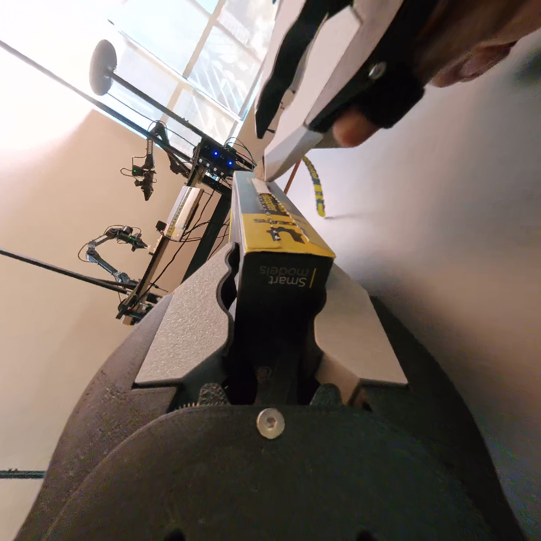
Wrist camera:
What's the depth of the grey table located at (439, 263) in this frame?
13 centimetres
Does the black-and-yellow cardboard box located at (272, 222) appear deeper in the image than the surface at (97, 290)? Yes or no?
no
How far does the camera sit from the surface at (108, 197)?
212 centimetres
The yellow strip located at (316, 190) — depth?
25 centimetres
How far off is the surface at (179, 19) from whoever took this picture?
230 centimetres
Measure the straight-line distance from the surface at (39, 325) to the yellow strip located at (316, 190).
278 centimetres
